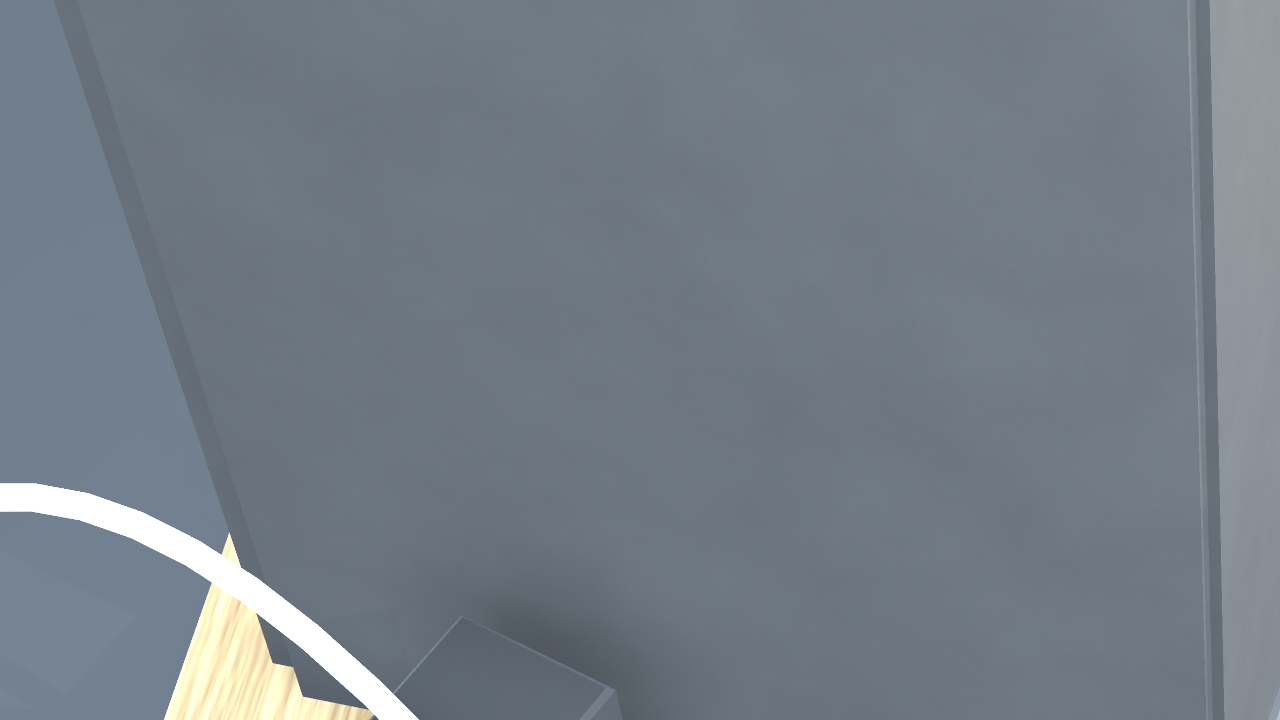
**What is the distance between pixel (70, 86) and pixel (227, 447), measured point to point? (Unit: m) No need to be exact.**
0.37 m.

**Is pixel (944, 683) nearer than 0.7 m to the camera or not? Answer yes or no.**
No.

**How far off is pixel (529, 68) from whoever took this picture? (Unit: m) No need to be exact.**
0.95 m.

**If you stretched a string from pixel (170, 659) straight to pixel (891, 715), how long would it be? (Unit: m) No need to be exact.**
0.27 m.

